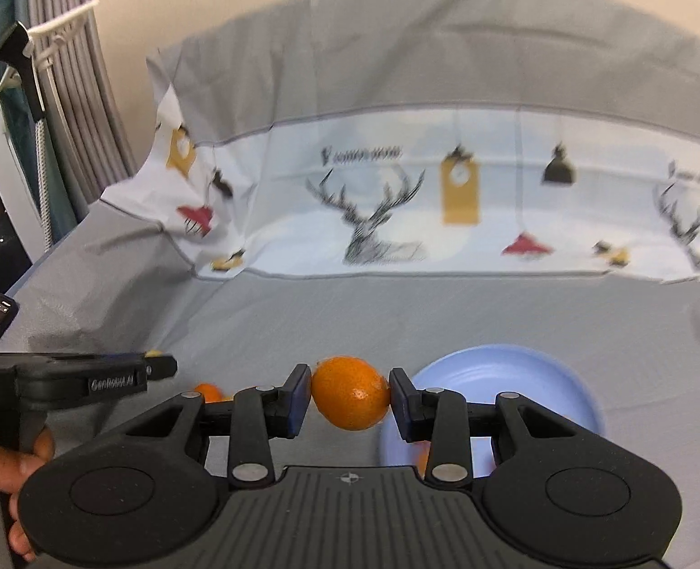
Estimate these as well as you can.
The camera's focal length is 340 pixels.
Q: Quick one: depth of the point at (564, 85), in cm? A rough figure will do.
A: Looks like 38cm.
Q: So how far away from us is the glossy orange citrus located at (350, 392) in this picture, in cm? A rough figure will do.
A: 13cm from the camera.
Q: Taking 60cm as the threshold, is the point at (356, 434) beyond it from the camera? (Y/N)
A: N
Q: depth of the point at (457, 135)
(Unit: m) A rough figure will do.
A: The point at (457, 135) sits about 0.47m away.
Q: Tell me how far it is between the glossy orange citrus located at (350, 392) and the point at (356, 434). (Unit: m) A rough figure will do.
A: My estimate is 0.20m.
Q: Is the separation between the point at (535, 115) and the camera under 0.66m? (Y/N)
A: Y
